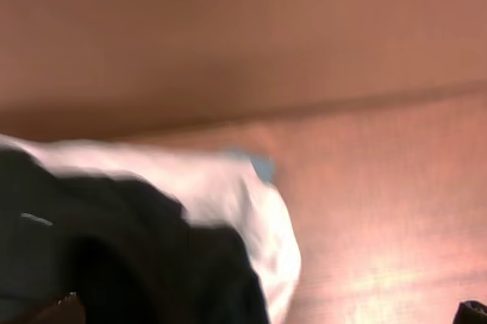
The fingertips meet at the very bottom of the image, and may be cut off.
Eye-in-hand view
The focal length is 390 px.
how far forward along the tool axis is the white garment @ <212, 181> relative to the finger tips Around 147 millimeters forward.
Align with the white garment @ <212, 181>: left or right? It's left for the white garment @ <212, 181>.
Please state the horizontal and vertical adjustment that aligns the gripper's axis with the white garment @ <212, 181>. Move 36 millimeters left and 37 millimeters down.
